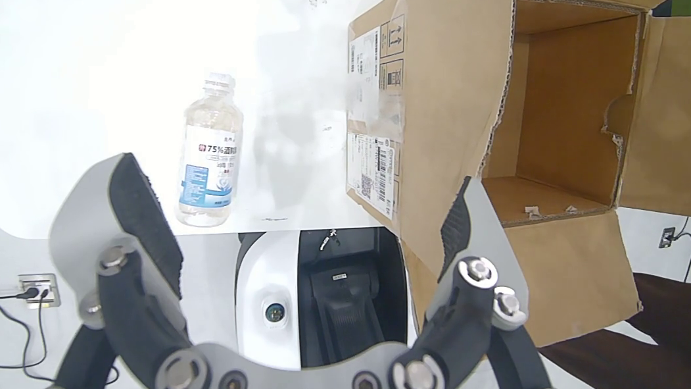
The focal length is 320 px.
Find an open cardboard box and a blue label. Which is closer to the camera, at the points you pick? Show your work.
Open cardboard box: pixel (559, 110), depth ≈ 43.1 cm
Blue label: pixel (209, 150), depth ≈ 35.2 cm
Depths: 35.2 < 43.1
Answer: blue label
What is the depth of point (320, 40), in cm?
41.3
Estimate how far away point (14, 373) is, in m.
0.982
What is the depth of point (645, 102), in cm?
33.6
